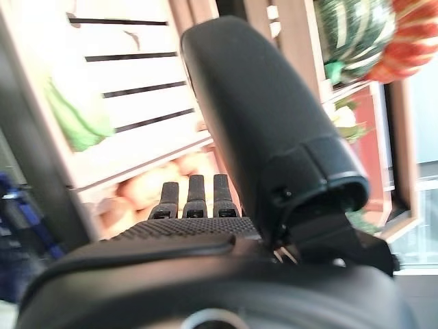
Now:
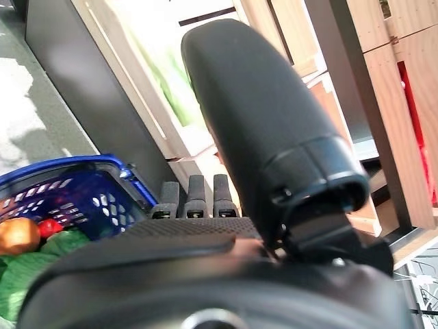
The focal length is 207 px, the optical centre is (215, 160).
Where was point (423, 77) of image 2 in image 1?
hidden
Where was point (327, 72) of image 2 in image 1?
hidden
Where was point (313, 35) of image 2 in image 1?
hidden
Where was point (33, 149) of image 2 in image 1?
out of view
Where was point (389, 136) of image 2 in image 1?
hidden
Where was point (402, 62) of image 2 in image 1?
hidden
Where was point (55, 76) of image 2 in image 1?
out of view
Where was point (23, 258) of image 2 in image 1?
out of view
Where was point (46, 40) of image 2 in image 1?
out of view
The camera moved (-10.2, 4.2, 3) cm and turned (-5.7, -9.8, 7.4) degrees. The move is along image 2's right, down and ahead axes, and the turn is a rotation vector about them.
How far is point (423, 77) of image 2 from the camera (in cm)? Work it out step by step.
Match in image 1: hidden, so can't triangulate
Depth ≈ 36.3 cm
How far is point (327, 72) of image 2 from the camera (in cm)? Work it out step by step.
Match in image 1: hidden, so can't triangulate
Depth ≈ 44.6 cm
